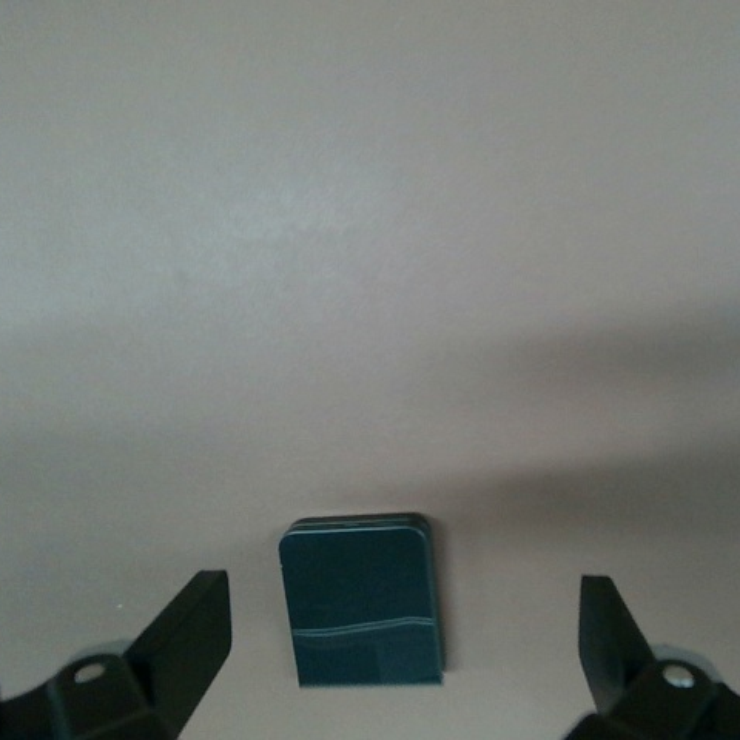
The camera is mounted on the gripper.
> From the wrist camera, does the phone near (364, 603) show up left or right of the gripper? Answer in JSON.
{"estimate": "left"}
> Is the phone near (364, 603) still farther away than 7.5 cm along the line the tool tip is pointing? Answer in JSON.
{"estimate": true}
